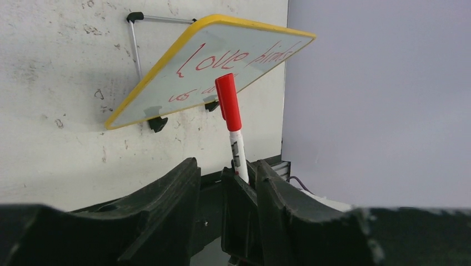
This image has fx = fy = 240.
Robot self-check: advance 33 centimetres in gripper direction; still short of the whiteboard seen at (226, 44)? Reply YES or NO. NO
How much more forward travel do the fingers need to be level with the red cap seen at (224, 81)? 44 millimetres
